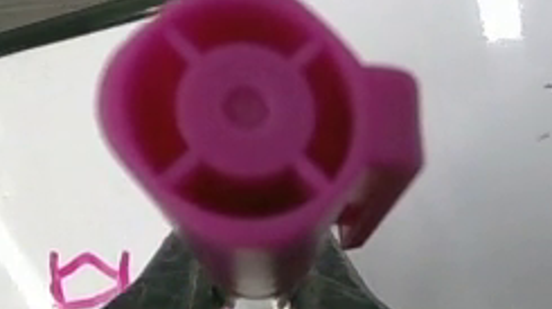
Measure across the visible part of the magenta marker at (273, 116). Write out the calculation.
Real span ≈ 1.6 cm
Edges: (160, 206), (353, 54)
Span in pixels = sqrt((353 - 160)^2 + (206 - 54)^2) = 246 px
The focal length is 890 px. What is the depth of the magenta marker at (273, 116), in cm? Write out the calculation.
Depth = focal length * real span / span in pixels = 890 * 1.6 / 246 = 5.8 cm
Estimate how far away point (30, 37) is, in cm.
20.8
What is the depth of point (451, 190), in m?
0.174
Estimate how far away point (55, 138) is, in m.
0.211
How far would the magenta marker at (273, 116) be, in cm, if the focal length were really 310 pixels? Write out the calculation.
Depth = focal length * real span / span in pixels = 310 * 1.6 / 246 = 2.0 cm
